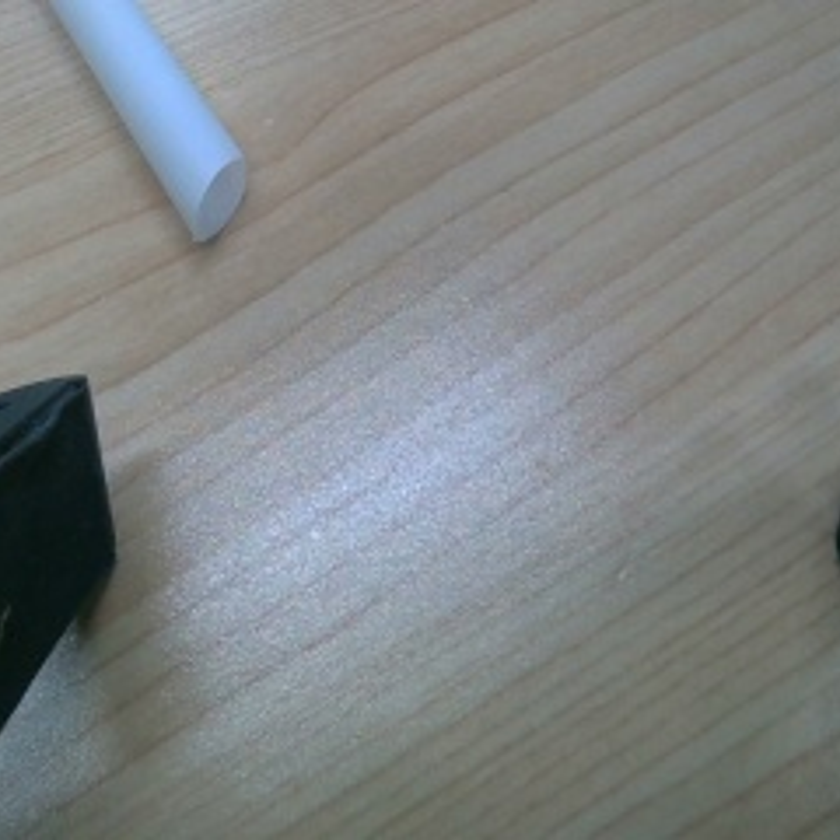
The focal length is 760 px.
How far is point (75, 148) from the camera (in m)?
0.121
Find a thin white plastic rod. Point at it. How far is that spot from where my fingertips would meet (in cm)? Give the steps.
Where the fingertips would meet: pixel (494, 433), depth ~ 11.2 cm
Thin white plastic rod: pixel (148, 106), depth ~ 11.3 cm
Ahead = object depth - fingertip depth = 11.3 - 11.2 = 0.1 cm
Right of the fingertips ~ -5.2 cm
Down from the fingertips ~ -4.9 cm
Straight-line distance = sqrt(ahead**2 + right**2 + down**2) = sqrt(0.1**2 + (-5.2)**2 + (-4.9)**2) = 7.1 cm
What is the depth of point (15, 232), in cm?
11.5
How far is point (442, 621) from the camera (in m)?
0.094
